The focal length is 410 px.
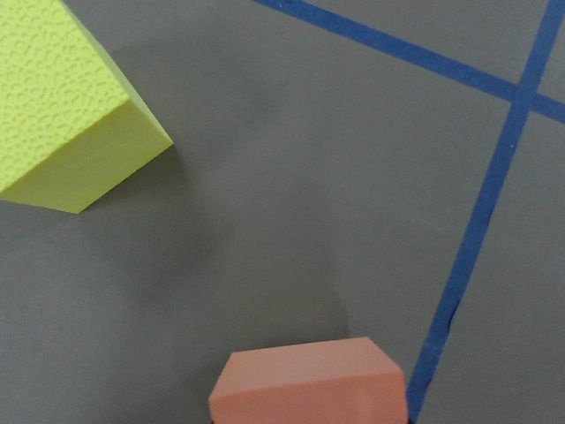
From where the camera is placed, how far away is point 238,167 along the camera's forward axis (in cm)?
20.5

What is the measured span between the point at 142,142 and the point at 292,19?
0.330ft

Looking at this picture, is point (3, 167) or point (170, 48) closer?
point (3, 167)

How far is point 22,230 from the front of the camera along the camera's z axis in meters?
0.203

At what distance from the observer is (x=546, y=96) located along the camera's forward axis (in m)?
0.208

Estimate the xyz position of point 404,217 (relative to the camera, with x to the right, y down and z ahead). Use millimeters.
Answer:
(61, 2, 204)

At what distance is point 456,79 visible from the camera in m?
0.209

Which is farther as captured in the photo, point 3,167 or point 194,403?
point 194,403

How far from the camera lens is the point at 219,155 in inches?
8.10

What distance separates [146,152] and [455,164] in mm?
151

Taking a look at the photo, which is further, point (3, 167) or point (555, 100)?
point (555, 100)

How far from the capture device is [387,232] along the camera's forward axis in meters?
0.204

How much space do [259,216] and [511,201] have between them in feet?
0.414

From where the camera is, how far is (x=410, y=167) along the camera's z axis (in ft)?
0.675

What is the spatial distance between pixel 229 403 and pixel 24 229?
140 mm

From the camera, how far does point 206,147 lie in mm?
206

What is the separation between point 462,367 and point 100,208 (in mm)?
194

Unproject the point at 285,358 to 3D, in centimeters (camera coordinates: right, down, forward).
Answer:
(0.1, 5.8, 16.3)

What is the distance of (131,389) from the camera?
19.8 cm

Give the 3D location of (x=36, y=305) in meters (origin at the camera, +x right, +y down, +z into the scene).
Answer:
(-0.120, 0.045, 0.200)

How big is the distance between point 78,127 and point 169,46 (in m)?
0.088
